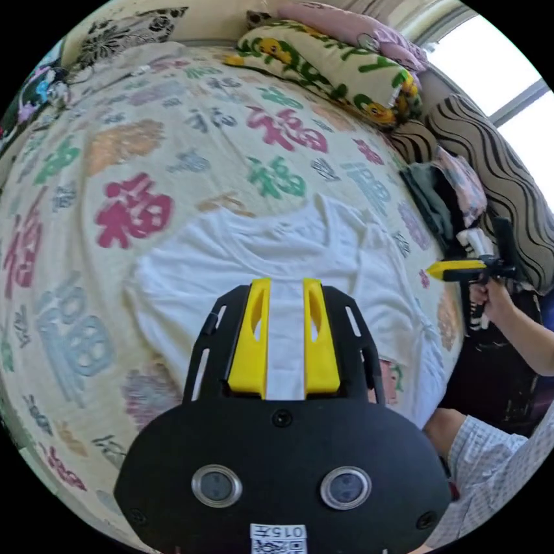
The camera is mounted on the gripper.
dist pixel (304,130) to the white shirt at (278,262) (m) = 0.425
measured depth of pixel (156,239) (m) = 0.232
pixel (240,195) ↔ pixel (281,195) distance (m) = 0.075
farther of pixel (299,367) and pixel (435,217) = pixel (435,217)
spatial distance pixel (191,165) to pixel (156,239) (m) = 0.155
